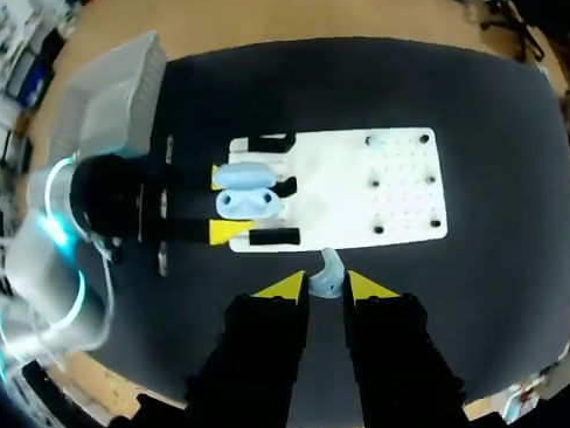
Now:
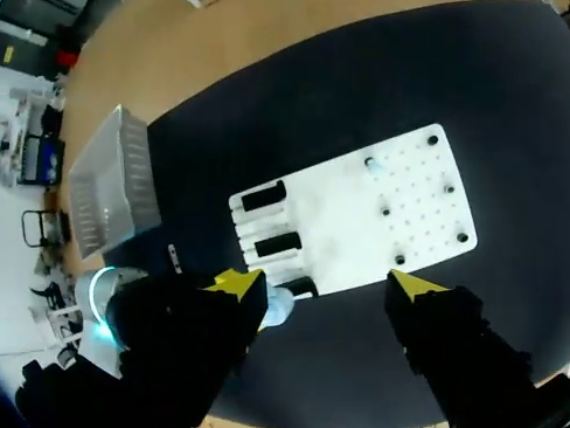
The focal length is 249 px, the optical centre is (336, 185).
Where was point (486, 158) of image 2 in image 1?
[464, 166]
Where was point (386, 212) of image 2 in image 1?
[374, 183]
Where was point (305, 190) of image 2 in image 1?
[306, 149]
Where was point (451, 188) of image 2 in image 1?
[432, 179]
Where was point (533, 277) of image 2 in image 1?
[491, 282]
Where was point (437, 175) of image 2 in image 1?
[422, 167]
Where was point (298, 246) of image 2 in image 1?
[293, 192]
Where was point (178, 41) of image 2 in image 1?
[199, 13]
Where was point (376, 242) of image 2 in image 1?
[360, 209]
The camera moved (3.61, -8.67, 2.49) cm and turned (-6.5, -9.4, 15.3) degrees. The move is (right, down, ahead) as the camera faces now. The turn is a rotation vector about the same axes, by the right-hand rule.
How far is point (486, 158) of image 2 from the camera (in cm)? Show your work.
Same point in image 1: (464, 166)
Lens distortion: too large to triangulate
Estimated depth ≈ 27.1 cm
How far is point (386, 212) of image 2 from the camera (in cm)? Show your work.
Same point in image 1: (374, 183)
Lens distortion: small
With the camera's turn undone = (374, 183) rotated by (6.5, 9.4, -15.3) degrees = (412, 138)
Disparity in y = 138 - 212 = -74 px
Pixels from centre = 138 - 185 = -47 px
Depth = (focal length * move down - pixels from centre * move ahead) / disparity = (249 * (-8.67) - (-47) * 2.49) / (-74) = (-2158.83 - (-117.03)) / (-74) = -2041.8 / (-74) = 27.6 cm
